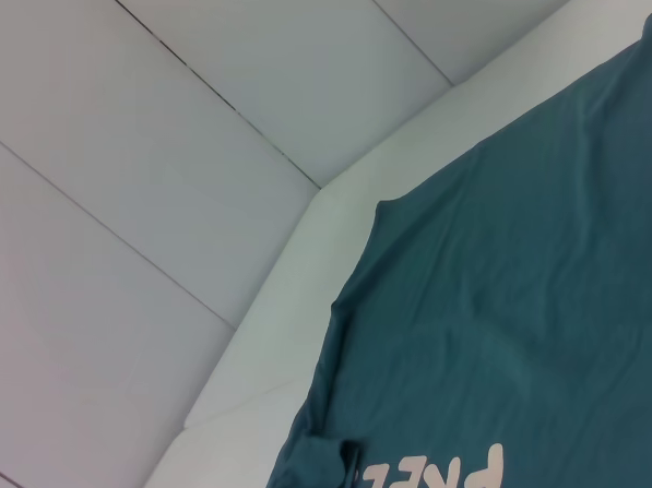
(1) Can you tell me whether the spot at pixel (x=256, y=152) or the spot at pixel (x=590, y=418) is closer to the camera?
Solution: spot at pixel (x=590, y=418)
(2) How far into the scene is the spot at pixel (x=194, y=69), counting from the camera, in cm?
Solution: 130.1
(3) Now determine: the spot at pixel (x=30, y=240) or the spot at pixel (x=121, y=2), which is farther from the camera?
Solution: spot at pixel (x=121, y=2)
